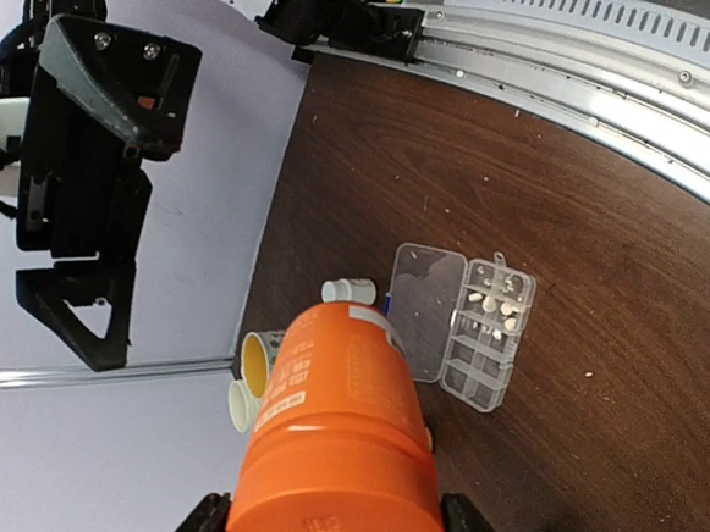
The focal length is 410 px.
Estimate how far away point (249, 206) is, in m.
0.784
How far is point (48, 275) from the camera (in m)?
0.166
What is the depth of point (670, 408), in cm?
21.5
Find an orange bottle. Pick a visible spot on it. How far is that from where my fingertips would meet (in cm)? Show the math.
Where the fingertips would meet: pixel (335, 518), depth ≈ 9.3 cm
Orange bottle: pixel (336, 500), depth ≈ 7.2 cm
Forward = object depth - fingertip depth = 7.2 - 9.3 = -2.1 cm
Right of the fingertips ≈ 0.0 cm
Down from the fingertips ≈ -1.6 cm
Straight-line distance = √(forward² + right² + down²) = √((-2.1)² + 0.0² + (-1.6)²) = 2.6 cm
